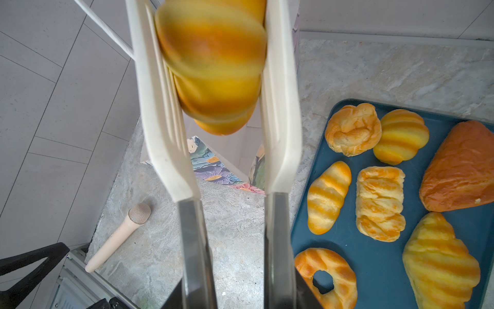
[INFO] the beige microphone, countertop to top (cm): 4.5
